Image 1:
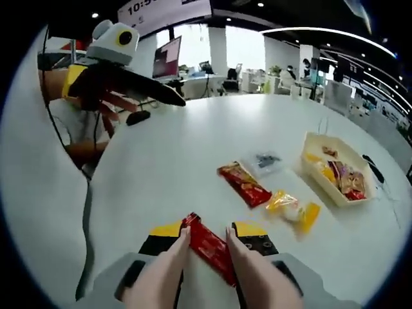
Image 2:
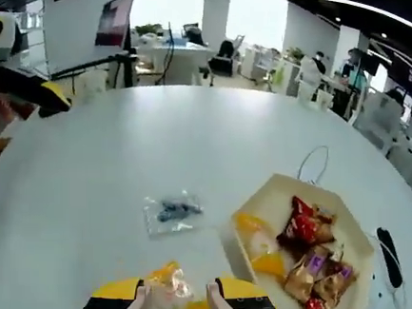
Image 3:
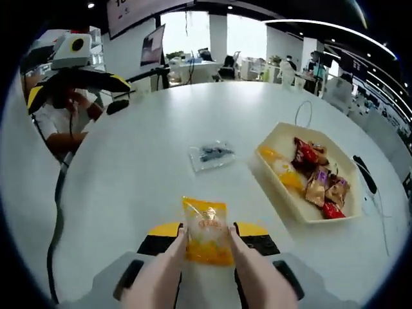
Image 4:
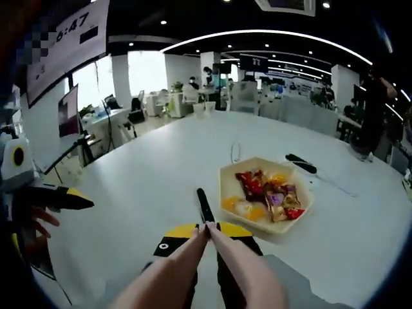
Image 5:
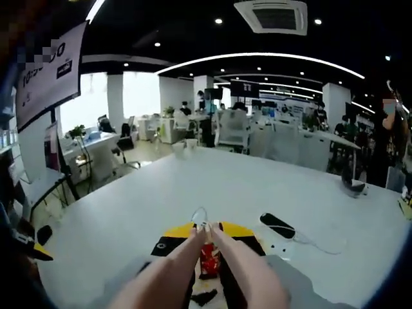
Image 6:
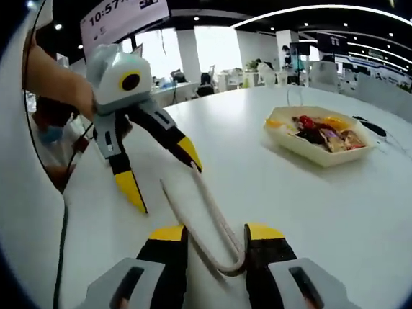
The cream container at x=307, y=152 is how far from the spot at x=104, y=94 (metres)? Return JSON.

{"result_m": 0.254}

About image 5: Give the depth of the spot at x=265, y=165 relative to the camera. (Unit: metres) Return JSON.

{"result_m": 0.720}

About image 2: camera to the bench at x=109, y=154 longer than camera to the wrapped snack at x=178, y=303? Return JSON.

{"result": true}

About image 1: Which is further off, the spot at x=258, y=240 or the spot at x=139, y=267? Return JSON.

{"result": "spot at x=258, y=240"}

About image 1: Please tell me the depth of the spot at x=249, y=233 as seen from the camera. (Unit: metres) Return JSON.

{"result_m": 0.081}

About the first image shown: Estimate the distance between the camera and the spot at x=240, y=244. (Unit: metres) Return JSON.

{"result_m": 0.069}

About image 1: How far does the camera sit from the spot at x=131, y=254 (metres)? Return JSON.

{"result_m": 0.051}

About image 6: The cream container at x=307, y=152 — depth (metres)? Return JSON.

{"result_m": 0.163}

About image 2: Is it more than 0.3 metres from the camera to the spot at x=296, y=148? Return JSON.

{"result": true}

